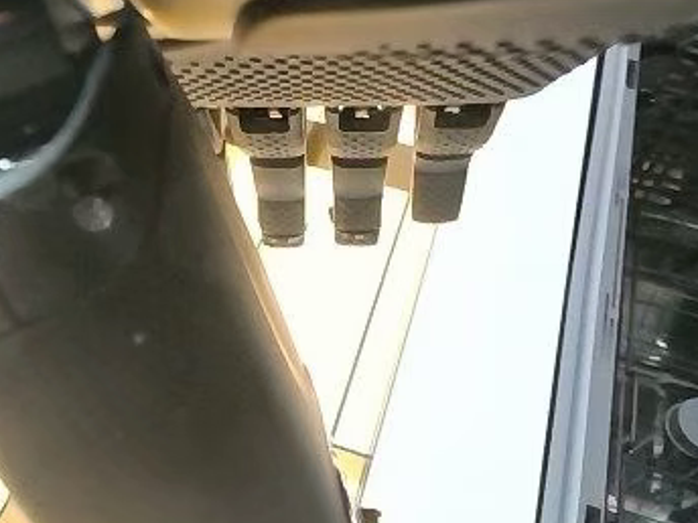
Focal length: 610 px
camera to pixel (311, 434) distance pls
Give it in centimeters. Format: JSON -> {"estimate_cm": 7.4}
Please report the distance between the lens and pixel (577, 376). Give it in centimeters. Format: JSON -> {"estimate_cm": 30.1}
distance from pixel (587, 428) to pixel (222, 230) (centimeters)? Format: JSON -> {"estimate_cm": 26.2}
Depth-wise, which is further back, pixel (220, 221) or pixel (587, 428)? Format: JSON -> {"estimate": "pixel (587, 428)"}
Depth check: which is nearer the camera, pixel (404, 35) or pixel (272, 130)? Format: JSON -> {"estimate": "pixel (404, 35)"}
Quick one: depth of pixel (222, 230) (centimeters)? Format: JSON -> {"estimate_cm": 6.1}
